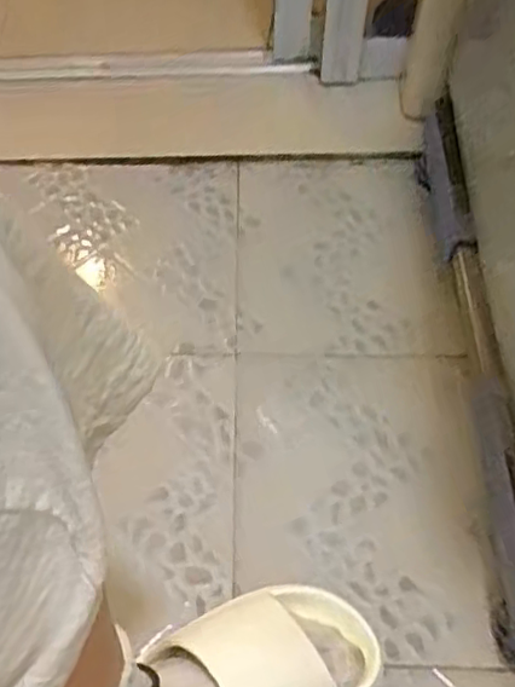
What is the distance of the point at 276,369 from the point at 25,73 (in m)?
0.574

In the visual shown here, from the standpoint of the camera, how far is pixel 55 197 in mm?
836

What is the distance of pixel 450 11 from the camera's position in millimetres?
824

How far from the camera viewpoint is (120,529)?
613 millimetres

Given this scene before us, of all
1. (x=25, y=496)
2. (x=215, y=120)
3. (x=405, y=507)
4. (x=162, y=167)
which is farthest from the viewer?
(x=215, y=120)

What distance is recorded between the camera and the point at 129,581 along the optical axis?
23.15 inches

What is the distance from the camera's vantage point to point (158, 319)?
0.765m

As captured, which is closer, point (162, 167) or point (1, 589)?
point (1, 589)

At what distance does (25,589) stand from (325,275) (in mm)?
580

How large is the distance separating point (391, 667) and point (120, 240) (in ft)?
1.714

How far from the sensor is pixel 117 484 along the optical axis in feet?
2.086

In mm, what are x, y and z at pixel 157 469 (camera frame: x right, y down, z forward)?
(-89, 113, 642)

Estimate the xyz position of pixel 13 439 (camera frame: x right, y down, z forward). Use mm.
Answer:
(-75, 30, 219)

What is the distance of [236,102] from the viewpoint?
1037mm

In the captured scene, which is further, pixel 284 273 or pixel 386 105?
pixel 386 105

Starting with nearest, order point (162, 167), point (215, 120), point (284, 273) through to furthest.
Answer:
1. point (284, 273)
2. point (162, 167)
3. point (215, 120)

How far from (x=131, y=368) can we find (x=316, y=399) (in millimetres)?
409

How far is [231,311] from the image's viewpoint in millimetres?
764

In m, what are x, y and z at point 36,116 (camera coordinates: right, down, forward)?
(-0.328, -0.335, 1.094)

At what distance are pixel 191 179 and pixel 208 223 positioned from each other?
97 mm

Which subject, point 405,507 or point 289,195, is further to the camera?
point 289,195

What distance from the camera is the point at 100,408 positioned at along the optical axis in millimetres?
298

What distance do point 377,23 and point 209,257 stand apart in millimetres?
341
